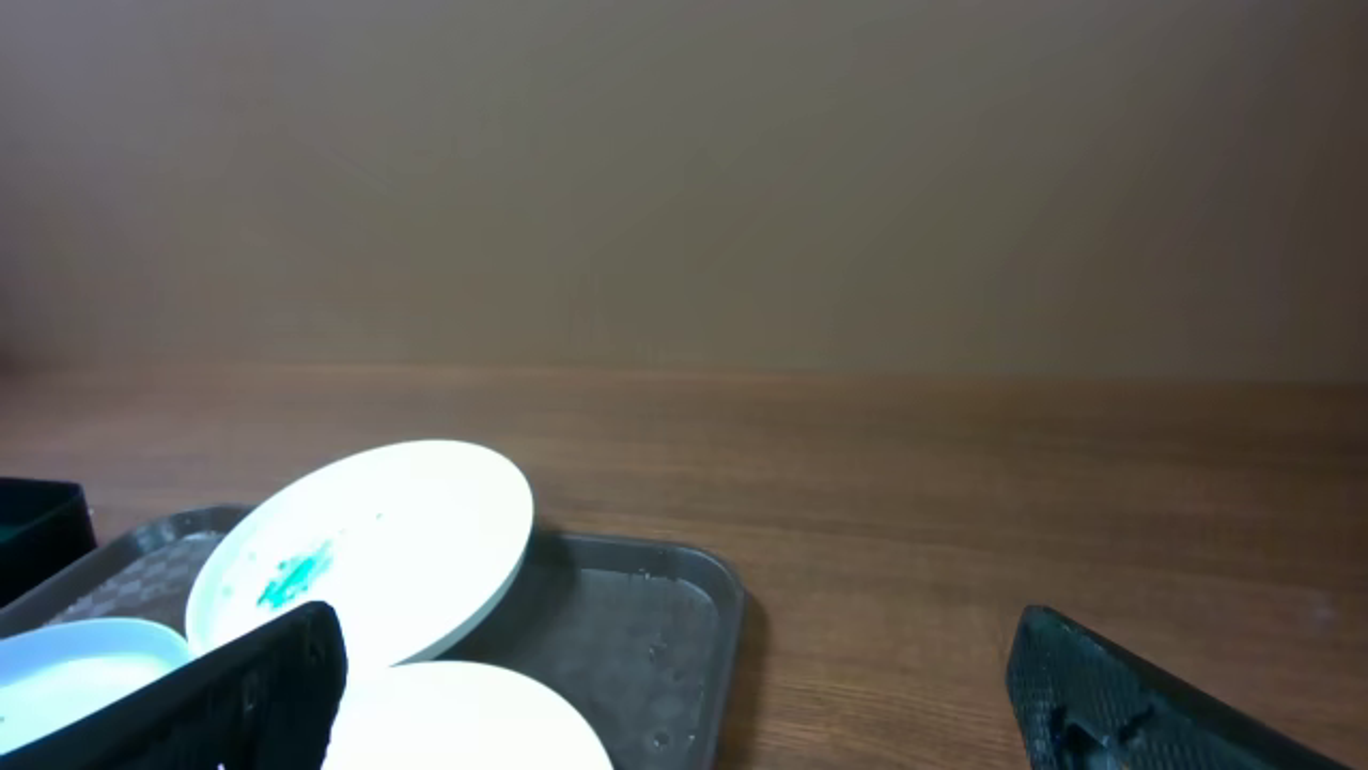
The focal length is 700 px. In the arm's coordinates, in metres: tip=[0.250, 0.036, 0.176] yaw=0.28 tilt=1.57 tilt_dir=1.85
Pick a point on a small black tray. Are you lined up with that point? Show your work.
Small black tray: at (614, 621)
Spot straight below the gripper: below the image
Gap right in the image ≈ -0.047 m
Gap up in the image ≈ 0.202 m
Image right, in the arm's axes = (cos(yaw), sin(yaw)) = (cos(0.28), sin(0.28)) = (0.961, 0.276)
Image up, in the arm's axes = (-sin(yaw), cos(yaw)) = (-0.276, 0.961)
Move = gap right × image right + gap up × image up = -0.047 × (0.961, 0.276) + 0.202 × (-0.276, 0.961) = (-0.101, 0.181) m
Goal = tip + move = (0.250, 0.036) + (-0.101, 0.181) = (0.149, 0.217) m
Distance to move = √((-0.101)² + 0.181²) = 0.207 m
Lined up (within 0.02 m)? 0.207 ≥ 0.02, so no
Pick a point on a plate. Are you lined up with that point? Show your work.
Plate: at (387, 537)
Spot straight below the gripper: below the image
Gap right in the image ≈ -0.190 m
Gap up in the image ≈ 0.267 m
Image right, in the arm's axes = (cos(yaw), sin(yaw)) = (cos(0.28), sin(0.28)) = (0.961, 0.276)
Image up, in the arm's axes = (-sin(yaw), cos(yaw)) = (-0.276, 0.961)
Move = gap right × image right + gap up × image up = -0.190 × (0.961, 0.276) + 0.267 × (-0.276, 0.961) = (-0.256, 0.204) m
Goal = tip + move = (0.250, 0.036) + (-0.256, 0.204) = (-0.006, 0.240) m
Distance to move = √((-0.256)² + 0.204²) = 0.327 m
Lined up (within 0.02 m)? 0.327 ≥ 0.02, so no
